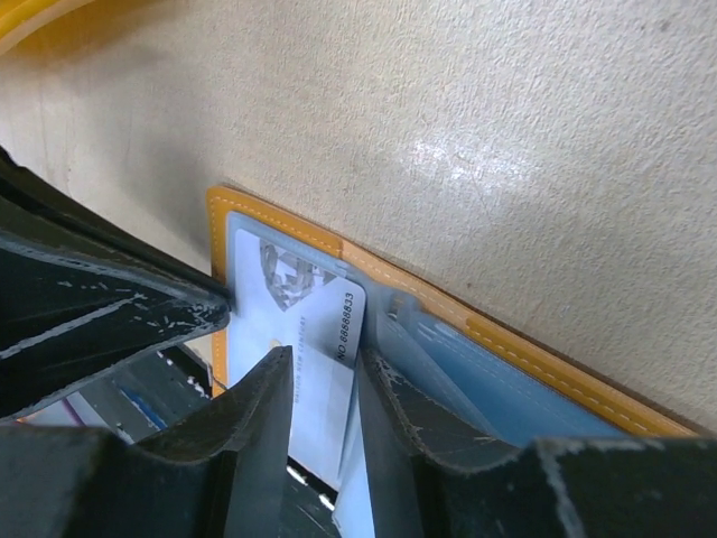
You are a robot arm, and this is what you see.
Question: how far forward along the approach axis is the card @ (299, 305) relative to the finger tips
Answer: Still 18 mm.

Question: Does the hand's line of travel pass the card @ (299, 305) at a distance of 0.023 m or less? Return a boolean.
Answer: True

